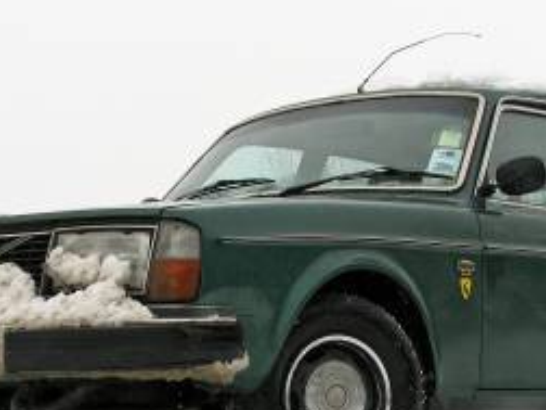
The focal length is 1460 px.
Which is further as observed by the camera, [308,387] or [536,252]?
[536,252]

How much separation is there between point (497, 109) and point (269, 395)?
2023 mm

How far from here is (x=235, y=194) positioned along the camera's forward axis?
6.01 m

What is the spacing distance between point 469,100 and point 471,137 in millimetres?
240

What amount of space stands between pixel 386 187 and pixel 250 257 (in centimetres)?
107

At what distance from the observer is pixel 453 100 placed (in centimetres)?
627

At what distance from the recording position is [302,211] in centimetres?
518

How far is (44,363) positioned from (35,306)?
0.74 feet

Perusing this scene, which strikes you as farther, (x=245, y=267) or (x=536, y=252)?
(x=536, y=252)

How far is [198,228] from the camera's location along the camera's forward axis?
4840 mm

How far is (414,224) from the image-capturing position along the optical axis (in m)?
5.55

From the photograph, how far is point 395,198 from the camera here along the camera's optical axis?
5749 mm

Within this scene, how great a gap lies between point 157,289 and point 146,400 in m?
0.43

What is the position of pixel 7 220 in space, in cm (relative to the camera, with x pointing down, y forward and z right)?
(5, 513, -93)

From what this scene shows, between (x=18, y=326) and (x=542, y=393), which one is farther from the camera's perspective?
(x=542, y=393)

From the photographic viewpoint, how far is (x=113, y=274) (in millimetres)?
4811

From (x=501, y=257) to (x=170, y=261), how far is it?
5.47 feet

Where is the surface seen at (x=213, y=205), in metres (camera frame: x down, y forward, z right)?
(0.00, 5.02, -0.20)

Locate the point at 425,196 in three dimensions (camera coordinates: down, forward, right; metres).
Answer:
(-0.03, 5.82, 0.61)

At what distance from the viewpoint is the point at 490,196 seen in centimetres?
599

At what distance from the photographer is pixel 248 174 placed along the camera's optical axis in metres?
6.37
